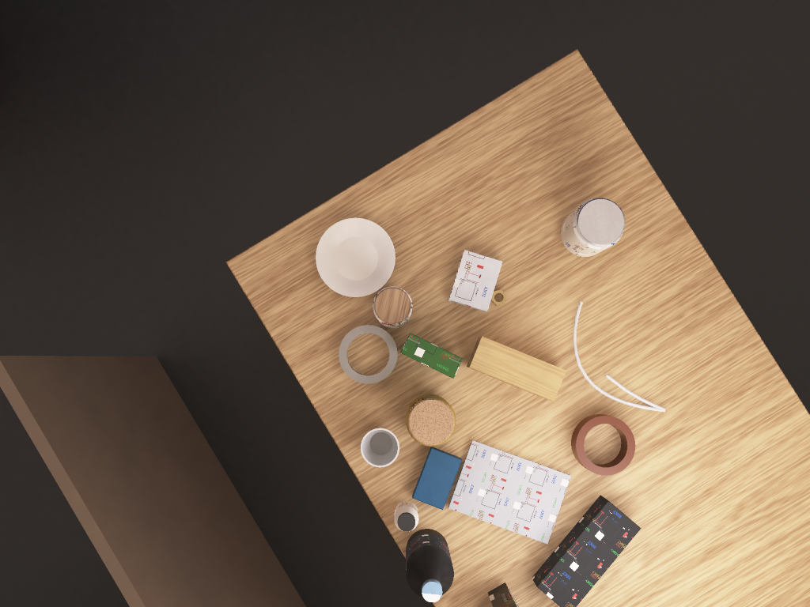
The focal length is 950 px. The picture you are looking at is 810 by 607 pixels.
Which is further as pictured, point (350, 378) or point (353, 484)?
point (353, 484)

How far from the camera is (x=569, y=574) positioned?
1.62 metres

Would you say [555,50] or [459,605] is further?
[555,50]

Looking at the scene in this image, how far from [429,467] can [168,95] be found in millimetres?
1276

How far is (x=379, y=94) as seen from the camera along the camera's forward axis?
2.40 meters

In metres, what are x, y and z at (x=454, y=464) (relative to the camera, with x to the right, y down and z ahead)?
(0.087, 0.283, 1.665)

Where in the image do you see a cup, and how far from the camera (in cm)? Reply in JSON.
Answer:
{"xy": [380, 447], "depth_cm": 169.3}

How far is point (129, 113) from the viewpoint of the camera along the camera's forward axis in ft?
7.88

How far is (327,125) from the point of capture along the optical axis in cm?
240.0

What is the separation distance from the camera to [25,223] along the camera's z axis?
238.5cm

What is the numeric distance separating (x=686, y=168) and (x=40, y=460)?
69.75 inches

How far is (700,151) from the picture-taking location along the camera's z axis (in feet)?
7.87

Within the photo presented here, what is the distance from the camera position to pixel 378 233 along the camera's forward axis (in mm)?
1703

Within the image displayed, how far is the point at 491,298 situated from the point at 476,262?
71mm

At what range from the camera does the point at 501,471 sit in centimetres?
168.5

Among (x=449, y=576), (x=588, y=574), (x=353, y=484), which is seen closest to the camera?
(x=449, y=576)

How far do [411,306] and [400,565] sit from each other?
979 mm

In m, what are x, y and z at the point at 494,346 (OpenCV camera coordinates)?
(0.154, 0.074, 1.627)

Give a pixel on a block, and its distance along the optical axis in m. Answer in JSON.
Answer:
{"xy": [516, 368], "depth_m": 1.625}
